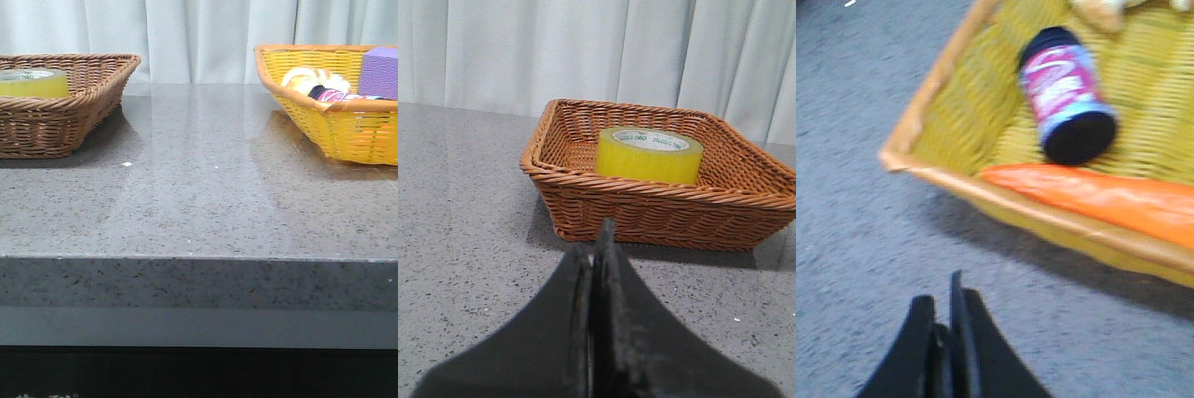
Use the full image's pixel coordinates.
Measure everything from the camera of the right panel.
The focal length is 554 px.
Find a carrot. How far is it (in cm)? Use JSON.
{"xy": [1115, 203], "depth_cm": 29.8}
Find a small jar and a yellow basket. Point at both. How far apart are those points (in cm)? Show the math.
Small jar: at (1065, 95), depth ≈ 32.8 cm
Yellow basket: at (952, 45), depth ≈ 34.1 cm
Difference across the image ≈ 7.4 cm
Depth difference = 34.1 - 32.8 = 1.3 cm
Distance = √(difference across the image² + depth difference²) = √(7.4² + 1.3²) = 7.5 cm
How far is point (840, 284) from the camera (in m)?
0.315
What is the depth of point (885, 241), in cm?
33.2
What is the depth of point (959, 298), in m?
0.110
